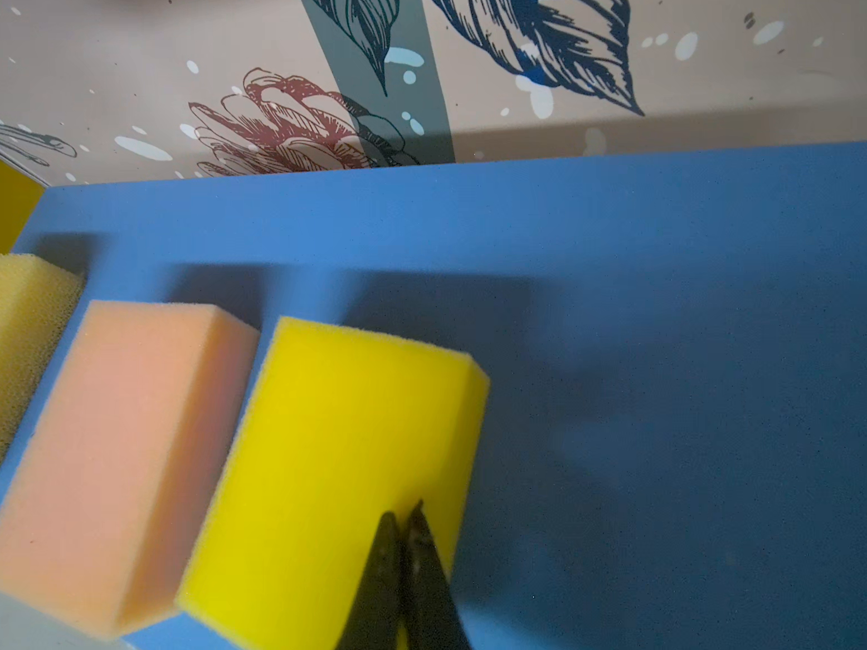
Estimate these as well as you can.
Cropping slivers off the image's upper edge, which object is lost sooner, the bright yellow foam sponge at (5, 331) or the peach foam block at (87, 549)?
The bright yellow foam sponge
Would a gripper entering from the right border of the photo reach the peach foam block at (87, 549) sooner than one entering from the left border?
No
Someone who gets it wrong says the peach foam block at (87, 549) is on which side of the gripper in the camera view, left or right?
Right
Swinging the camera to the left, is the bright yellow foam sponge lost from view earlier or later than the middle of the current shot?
Later
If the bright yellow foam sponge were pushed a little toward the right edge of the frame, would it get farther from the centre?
No
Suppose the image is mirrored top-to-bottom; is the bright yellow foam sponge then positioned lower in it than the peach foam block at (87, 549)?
Yes
